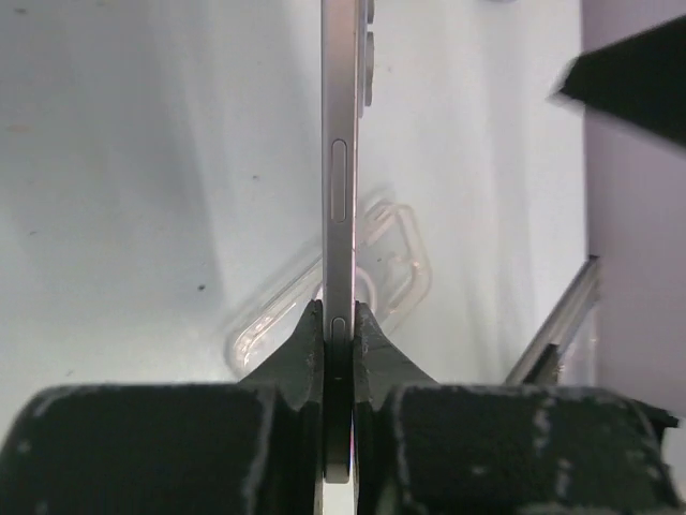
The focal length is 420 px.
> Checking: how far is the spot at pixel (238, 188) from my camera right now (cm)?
19.8 centimetres.
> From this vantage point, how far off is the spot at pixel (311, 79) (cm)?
22.1 centimetres.
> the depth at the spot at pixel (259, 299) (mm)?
214 millimetres.
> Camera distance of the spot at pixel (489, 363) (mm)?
426 millimetres.
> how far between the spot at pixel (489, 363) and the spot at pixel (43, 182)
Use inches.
15.8 inches.
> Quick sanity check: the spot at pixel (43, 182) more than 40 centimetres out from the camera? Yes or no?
No.
